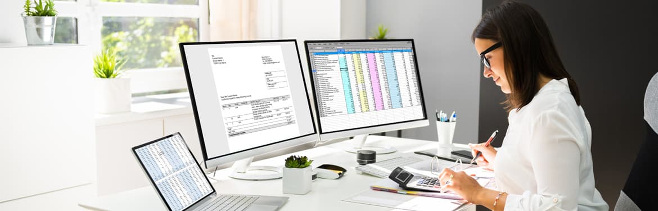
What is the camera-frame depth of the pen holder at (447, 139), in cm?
252.0
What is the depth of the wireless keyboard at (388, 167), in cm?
216.6
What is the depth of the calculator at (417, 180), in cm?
189.7
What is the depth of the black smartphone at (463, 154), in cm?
242.8
